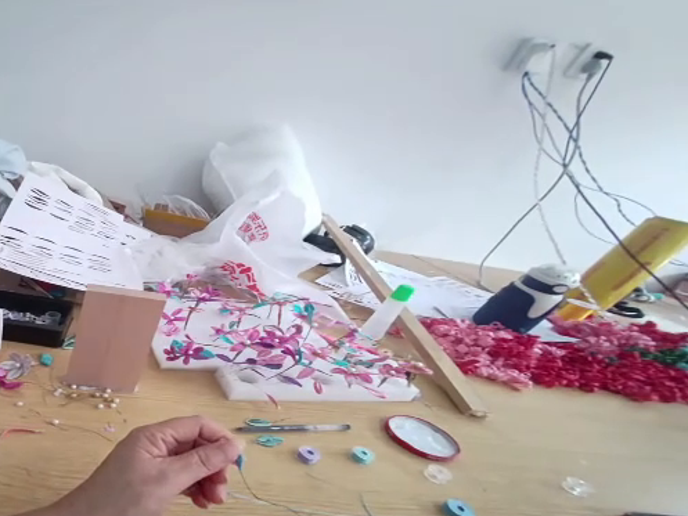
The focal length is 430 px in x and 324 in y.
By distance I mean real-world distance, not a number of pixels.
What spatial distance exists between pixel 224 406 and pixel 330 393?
13.4 cm

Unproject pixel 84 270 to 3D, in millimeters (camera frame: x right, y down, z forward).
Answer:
(-353, 14, 561)

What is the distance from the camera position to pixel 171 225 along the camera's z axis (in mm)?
847

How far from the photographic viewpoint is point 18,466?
25.3cm

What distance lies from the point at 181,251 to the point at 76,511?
56.5cm

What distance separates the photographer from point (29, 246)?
0.532 meters

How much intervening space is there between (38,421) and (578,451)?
0.644m

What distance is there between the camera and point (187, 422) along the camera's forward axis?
24.5 centimetres

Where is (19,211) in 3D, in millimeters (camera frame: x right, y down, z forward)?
(-478, -114, 572)

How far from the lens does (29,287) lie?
522mm

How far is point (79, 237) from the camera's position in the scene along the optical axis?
0.643 m

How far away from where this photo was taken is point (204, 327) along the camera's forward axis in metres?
0.575

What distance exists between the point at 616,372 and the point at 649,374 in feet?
0.220

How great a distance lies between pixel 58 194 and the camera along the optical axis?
0.680m

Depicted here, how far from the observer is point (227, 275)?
79.2 cm

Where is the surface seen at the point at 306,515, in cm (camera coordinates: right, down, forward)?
(-2.0, 27.5, 34.9)
